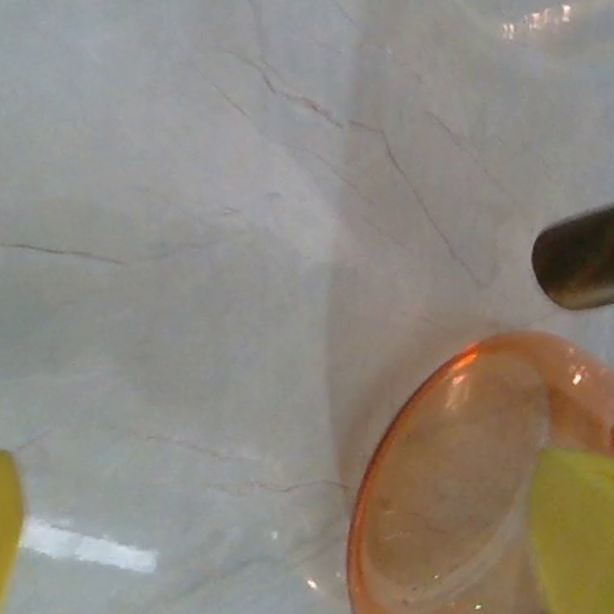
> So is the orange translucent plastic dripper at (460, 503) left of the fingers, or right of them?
Right.
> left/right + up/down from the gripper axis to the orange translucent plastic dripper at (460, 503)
Right 0.060 m and down 0.091 m.
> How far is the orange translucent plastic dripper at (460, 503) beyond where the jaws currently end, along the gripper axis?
0.077 m.
